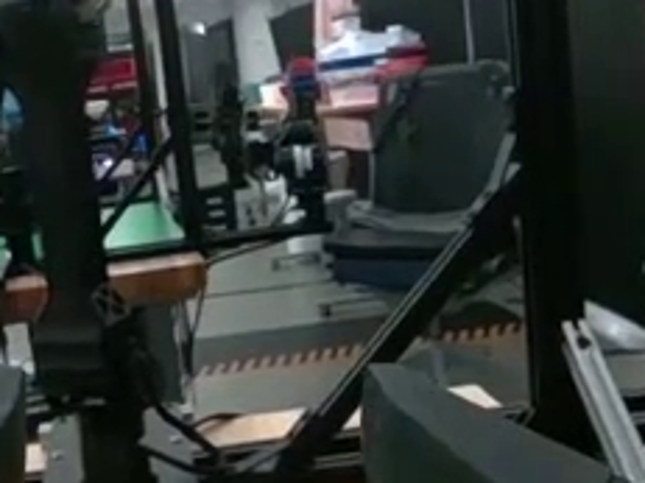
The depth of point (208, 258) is 1.858 metres.
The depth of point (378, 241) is 3.017 metres.
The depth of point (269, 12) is 5.212 metres.
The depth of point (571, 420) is 0.772 metres.
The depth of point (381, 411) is 0.102 metres.
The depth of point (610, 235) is 3.380 metres.
